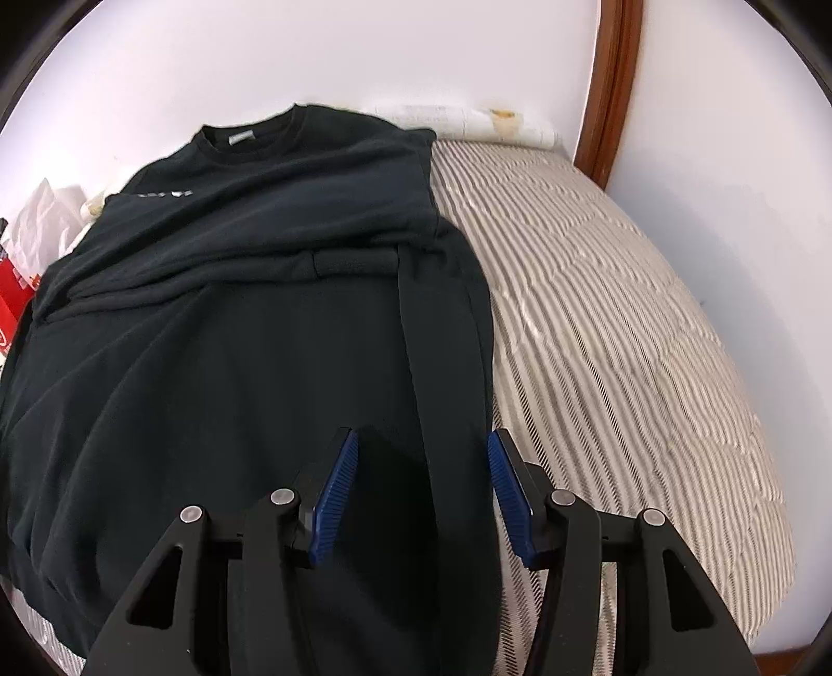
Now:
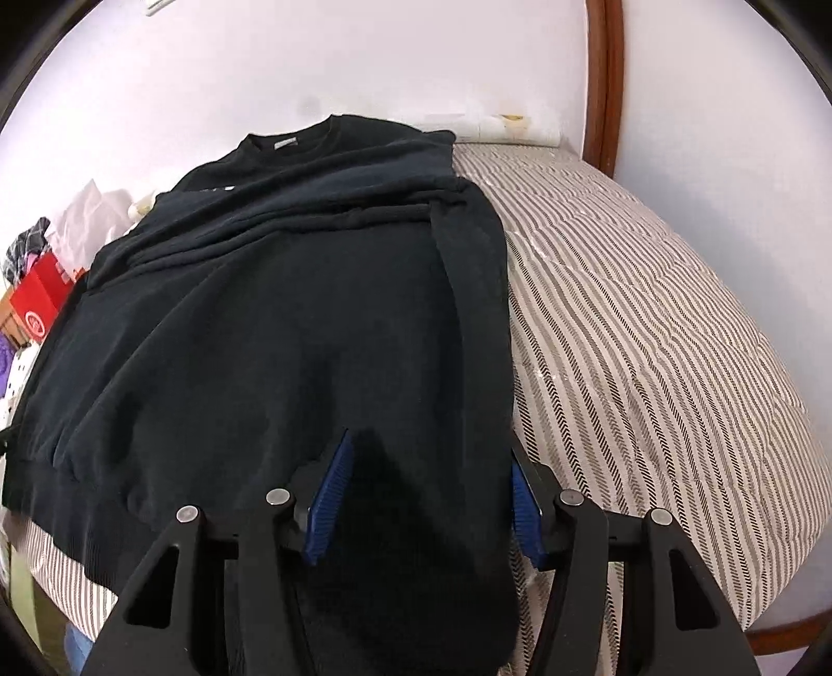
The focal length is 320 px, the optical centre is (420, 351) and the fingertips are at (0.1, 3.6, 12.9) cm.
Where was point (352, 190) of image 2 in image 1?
[310, 227]
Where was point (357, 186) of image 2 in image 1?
[317, 222]
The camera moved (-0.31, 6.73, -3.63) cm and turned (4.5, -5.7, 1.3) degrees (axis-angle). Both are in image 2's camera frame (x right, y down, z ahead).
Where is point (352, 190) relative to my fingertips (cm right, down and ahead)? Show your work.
Match in image 1: (310, 227)
Lens distortion: too large to triangulate
Depth by eye ≈ 23.2 cm
Right of the camera ≈ -5.5 cm
Down from the camera ≈ -13.0 cm
Offset = (right, down, depth) - fingertips = (-5.5, -13.0, 23.2) - (0.1, 3.6, 12.9) = (-5.6, -16.6, 10.3) cm
Between the fingers? no
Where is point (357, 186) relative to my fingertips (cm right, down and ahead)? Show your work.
Match in image 1: (317, 222)
Lens distortion: too large to triangulate
Depth by eye ≈ 24.4 cm
Right of the camera ≈ -5.3 cm
Down from the camera ≈ -14.0 cm
Offset = (right, down, depth) - fingertips = (-5.3, -14.0, 24.4) - (0.1, 3.6, 12.9) = (-5.4, -17.6, 11.5) cm
Between the fingers? no
